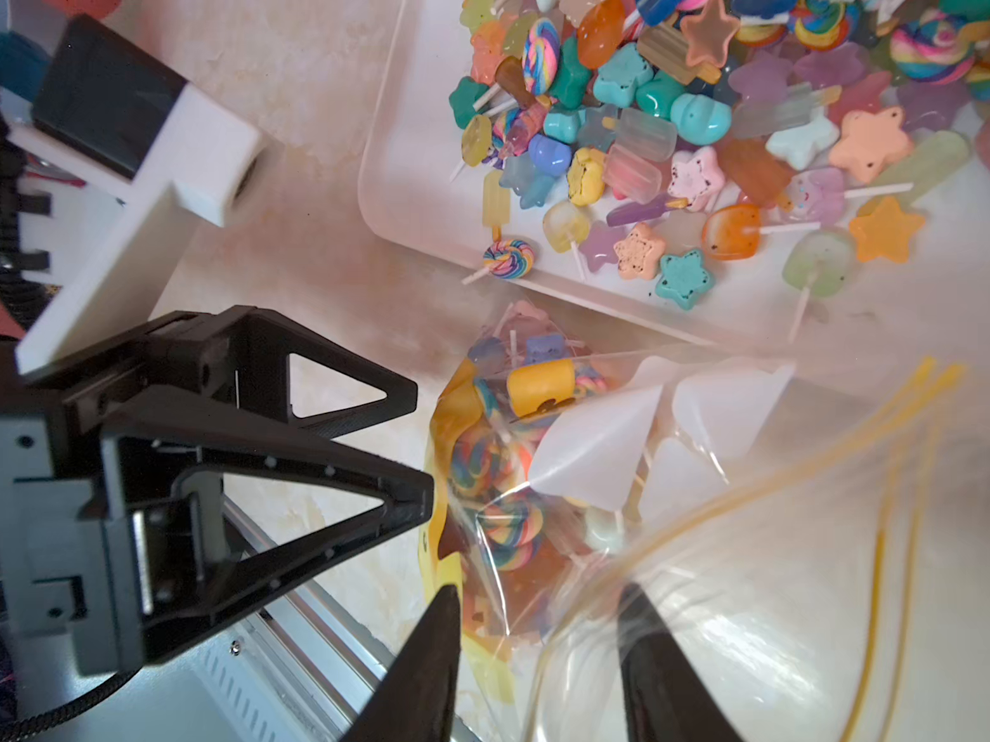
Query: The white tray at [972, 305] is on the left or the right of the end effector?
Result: right
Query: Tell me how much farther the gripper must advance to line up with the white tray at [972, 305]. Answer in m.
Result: 0.079
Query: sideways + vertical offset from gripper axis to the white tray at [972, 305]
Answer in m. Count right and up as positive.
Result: [0.150, 0.040]
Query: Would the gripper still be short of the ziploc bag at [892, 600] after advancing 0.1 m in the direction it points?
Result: No.
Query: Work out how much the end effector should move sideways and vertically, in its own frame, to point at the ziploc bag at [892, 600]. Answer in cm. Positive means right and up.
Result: [13.1, -5.4]
